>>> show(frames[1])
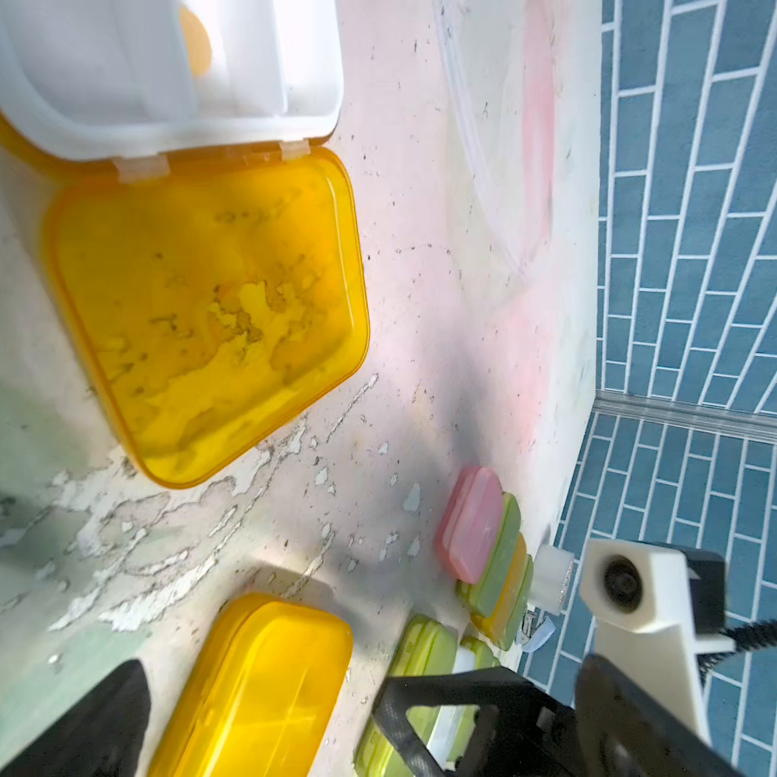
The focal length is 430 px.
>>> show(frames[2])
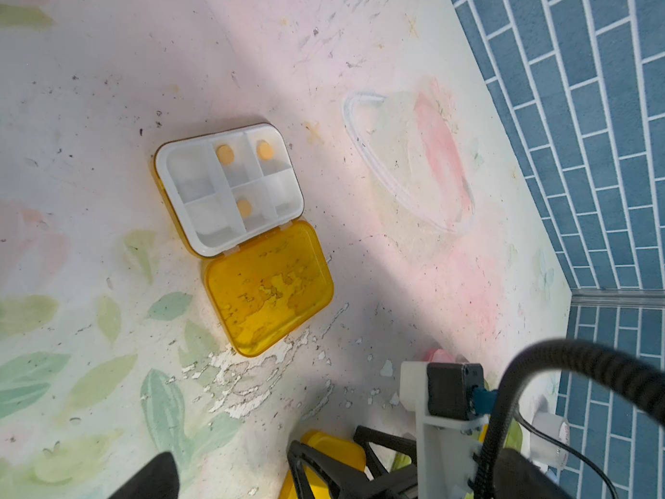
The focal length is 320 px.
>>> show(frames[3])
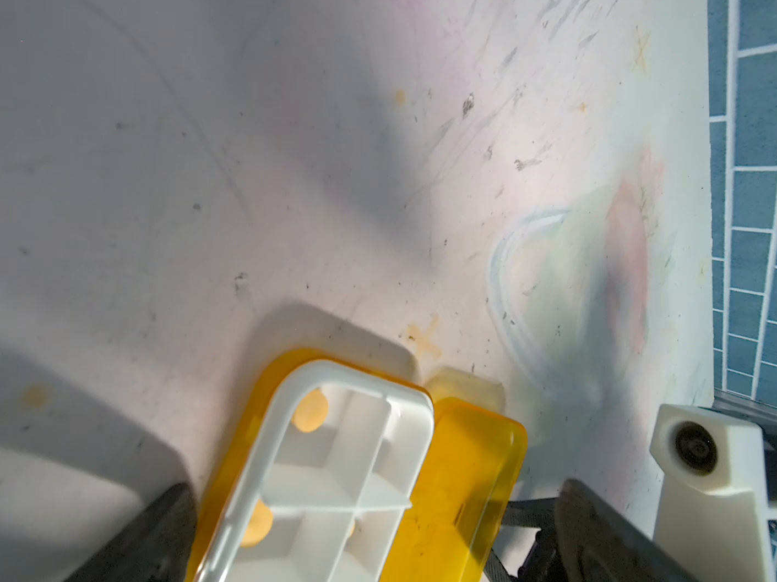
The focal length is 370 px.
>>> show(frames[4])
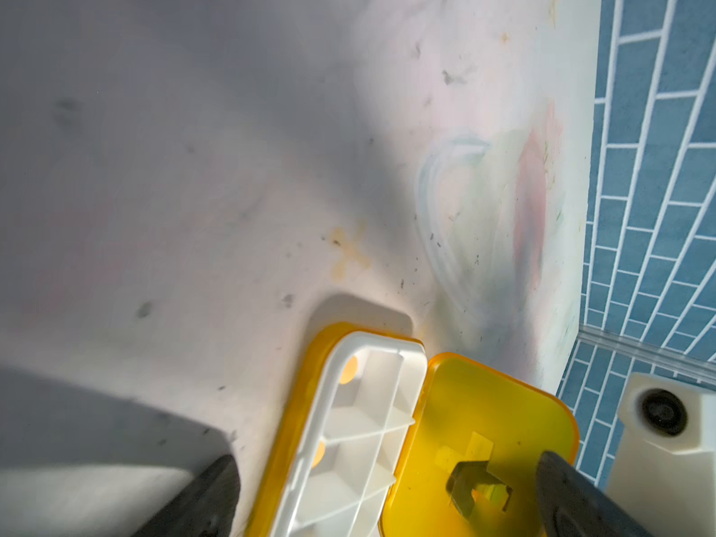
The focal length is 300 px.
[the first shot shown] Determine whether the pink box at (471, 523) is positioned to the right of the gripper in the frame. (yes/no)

Yes.

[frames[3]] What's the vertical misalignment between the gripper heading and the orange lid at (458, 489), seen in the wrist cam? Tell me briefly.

0.05 m down in the tool frame.

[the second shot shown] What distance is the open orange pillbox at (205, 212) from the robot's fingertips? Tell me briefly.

Around 0.16 m, I'd say.

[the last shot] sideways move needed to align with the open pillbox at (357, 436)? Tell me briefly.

0.01 m left.

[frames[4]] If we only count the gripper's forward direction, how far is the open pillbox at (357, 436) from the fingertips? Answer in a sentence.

I'd say 0.02 m.

